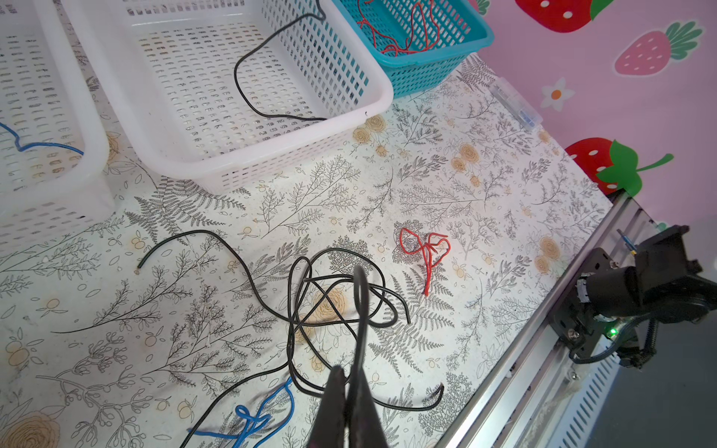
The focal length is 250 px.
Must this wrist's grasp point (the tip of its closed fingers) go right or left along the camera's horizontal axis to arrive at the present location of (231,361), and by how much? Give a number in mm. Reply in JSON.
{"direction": "left", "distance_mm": 115}

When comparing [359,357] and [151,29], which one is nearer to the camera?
[359,357]

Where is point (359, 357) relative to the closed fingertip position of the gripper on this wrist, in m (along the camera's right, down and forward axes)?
(0.005, -0.008, 0.001)

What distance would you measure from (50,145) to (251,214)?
0.212m

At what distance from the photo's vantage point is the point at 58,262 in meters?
0.240

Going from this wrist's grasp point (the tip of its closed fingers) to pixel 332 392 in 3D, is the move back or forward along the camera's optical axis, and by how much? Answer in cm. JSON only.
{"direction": "back", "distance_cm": 1.7}

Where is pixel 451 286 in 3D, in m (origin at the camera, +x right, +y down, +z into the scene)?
(0.143, 0.067, 0.346)

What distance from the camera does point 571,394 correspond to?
0.334m

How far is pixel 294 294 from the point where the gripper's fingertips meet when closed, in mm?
203

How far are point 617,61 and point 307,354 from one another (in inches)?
28.42

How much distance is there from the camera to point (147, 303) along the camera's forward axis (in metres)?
0.248

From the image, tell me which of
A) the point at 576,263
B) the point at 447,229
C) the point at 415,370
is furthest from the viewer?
the point at 576,263

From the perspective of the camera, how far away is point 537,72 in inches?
22.37

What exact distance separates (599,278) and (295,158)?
46.5 centimetres

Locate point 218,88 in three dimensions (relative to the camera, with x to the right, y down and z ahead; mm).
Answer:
(-182, -192, 351)

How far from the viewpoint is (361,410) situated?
0.230 ft

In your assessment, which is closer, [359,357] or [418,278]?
[359,357]

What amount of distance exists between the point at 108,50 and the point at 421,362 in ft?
1.437

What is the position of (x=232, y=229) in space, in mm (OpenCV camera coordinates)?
(-136, -6, 294)

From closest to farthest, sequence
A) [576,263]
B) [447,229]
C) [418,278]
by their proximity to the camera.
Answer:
[418,278]
[447,229]
[576,263]

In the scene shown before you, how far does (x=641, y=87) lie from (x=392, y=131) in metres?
0.477

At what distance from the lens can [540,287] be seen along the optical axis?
1.273 ft

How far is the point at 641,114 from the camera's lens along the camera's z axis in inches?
18.75

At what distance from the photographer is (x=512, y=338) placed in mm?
344

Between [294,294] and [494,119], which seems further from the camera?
[494,119]

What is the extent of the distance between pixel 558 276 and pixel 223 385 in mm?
495

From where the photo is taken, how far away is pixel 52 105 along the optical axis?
282mm
